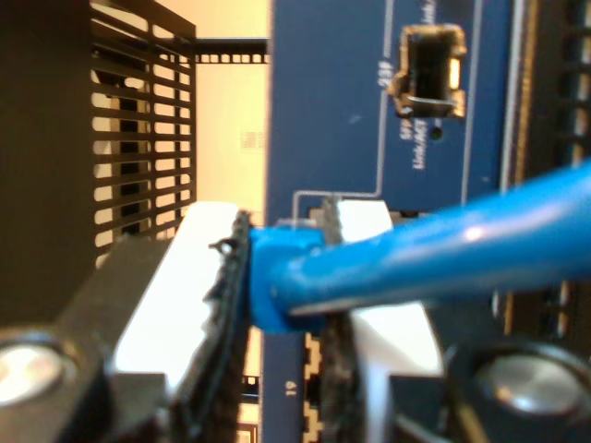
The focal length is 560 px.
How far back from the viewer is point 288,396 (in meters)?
0.115

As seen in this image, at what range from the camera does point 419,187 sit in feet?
0.349

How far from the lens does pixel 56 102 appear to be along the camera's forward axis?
29.6cm

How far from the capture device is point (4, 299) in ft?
0.869

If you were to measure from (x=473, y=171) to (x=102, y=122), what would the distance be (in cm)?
29.0

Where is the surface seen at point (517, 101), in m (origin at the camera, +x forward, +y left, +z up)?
(0.096, -0.036, 0.020)

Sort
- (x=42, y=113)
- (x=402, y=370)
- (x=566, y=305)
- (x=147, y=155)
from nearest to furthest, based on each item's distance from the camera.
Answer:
(x=402, y=370)
(x=566, y=305)
(x=42, y=113)
(x=147, y=155)

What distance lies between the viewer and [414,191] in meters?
0.107

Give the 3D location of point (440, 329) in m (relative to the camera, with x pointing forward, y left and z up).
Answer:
(0.071, -0.017, -0.014)

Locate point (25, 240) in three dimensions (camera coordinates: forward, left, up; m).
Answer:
(0.278, 0.136, -0.010)

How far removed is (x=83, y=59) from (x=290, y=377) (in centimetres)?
26.7

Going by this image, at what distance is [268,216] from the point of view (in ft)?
0.364

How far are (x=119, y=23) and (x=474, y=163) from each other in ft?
1.037

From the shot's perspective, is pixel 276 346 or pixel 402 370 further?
pixel 276 346

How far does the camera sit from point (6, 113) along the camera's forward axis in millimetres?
258

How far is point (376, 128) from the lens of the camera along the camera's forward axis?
10.6 cm

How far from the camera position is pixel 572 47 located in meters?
0.091

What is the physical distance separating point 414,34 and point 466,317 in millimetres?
55

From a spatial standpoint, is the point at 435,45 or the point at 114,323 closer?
the point at 114,323

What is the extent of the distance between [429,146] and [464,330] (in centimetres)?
4.4

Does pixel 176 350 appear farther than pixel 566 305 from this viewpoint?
No

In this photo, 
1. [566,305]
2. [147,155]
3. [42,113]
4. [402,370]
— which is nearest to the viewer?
[402,370]
